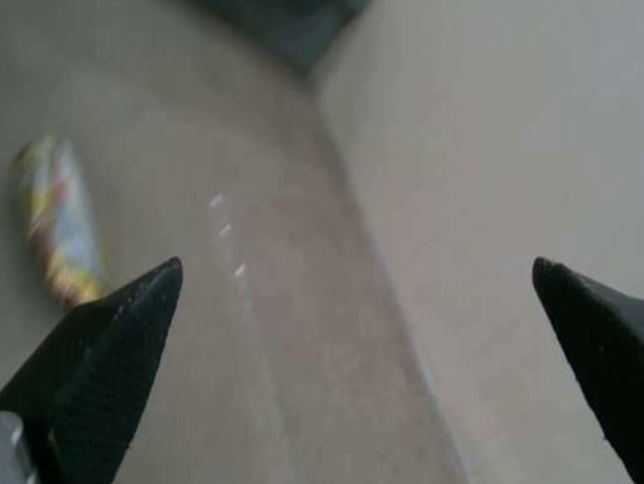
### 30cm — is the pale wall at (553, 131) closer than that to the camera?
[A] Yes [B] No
[B]

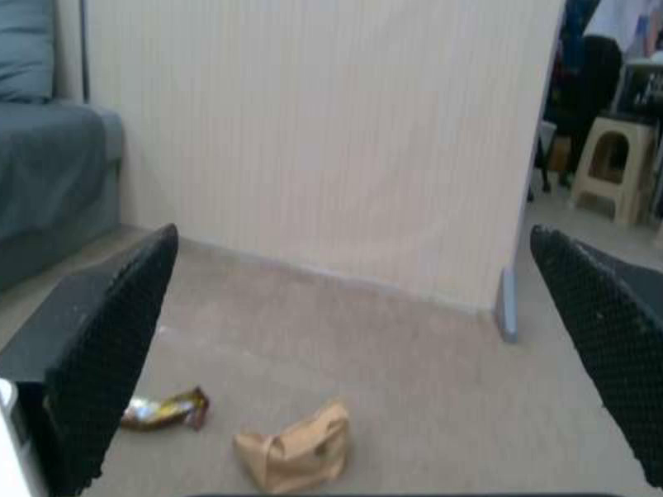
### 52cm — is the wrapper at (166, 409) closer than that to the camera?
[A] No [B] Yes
[A]

